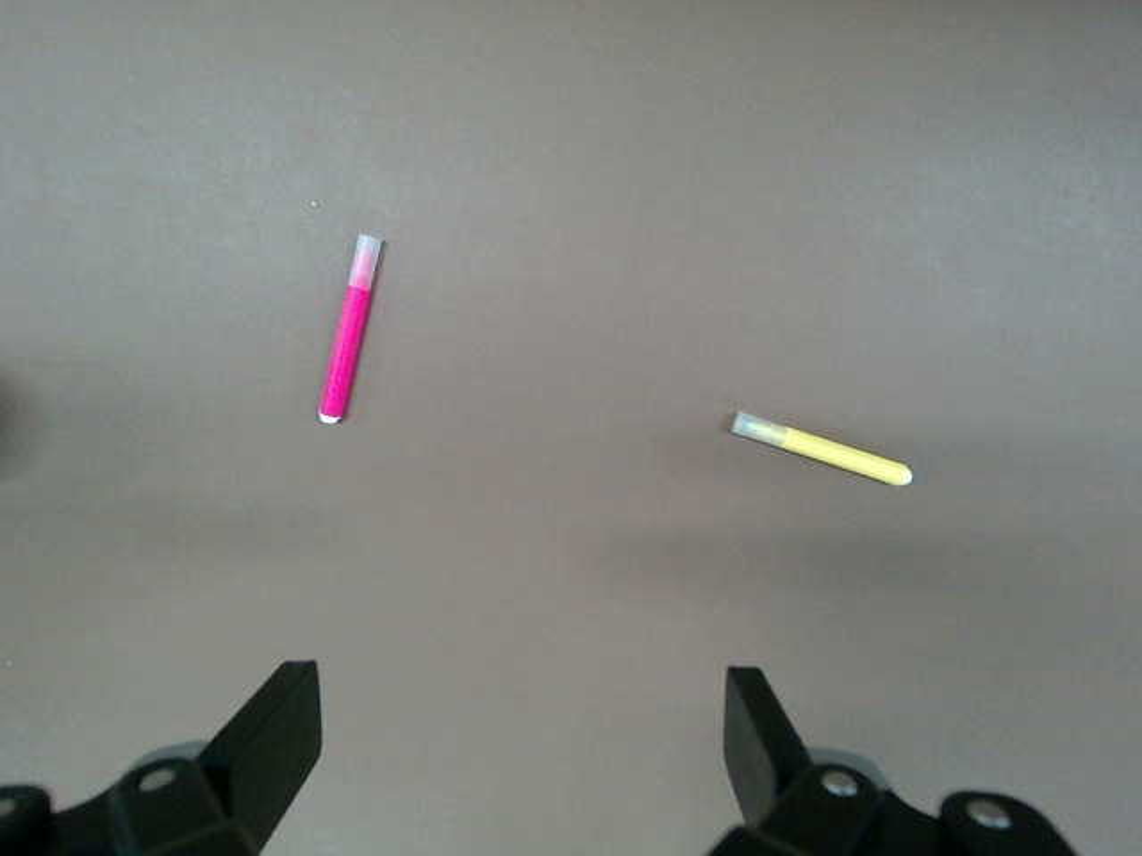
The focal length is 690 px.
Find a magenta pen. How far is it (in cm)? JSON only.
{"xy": [348, 341], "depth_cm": 47.7}
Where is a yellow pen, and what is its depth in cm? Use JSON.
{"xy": [825, 450], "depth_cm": 49.0}
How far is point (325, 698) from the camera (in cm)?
54.2
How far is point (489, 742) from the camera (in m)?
0.549
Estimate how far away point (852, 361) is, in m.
0.486
